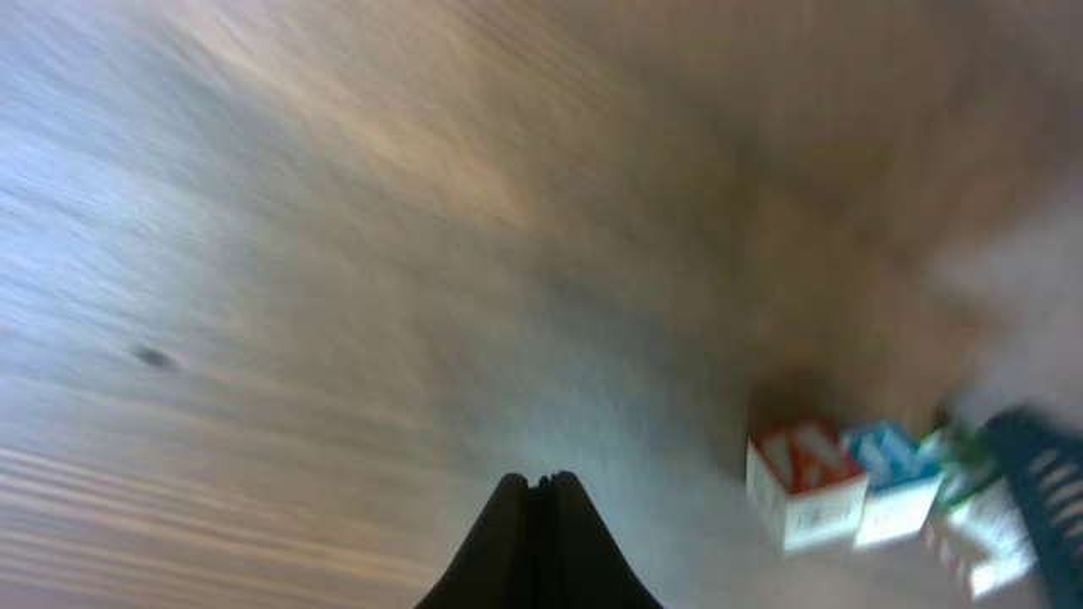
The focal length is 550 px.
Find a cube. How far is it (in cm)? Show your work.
Position in the image: (806, 482)
Edge pixels: (792, 427), (822, 542)
Size in pixels = sqrt((822 - 792)^2 + (542 - 427)^2) = 119 px
Real size ≈ 4.2 cm
Distance from the camera = focal length * real size / size in pixels = 550 * 4.2 / 119 = 19.4 cm
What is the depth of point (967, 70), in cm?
14.3
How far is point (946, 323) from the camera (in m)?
0.19
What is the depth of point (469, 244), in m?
0.14
